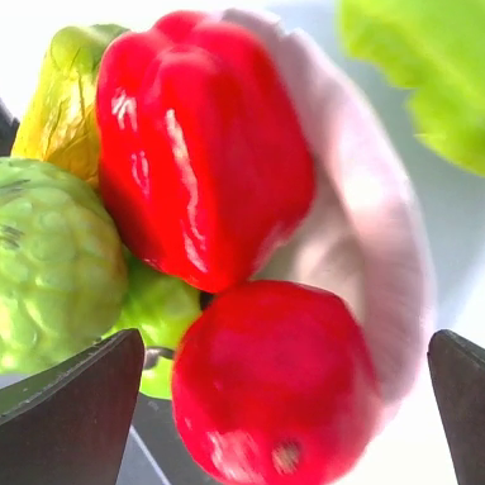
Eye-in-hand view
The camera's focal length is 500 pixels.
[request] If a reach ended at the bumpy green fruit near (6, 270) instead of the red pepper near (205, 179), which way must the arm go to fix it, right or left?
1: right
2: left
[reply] 1
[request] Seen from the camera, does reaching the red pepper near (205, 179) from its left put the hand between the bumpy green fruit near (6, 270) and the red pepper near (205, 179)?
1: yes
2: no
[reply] 1
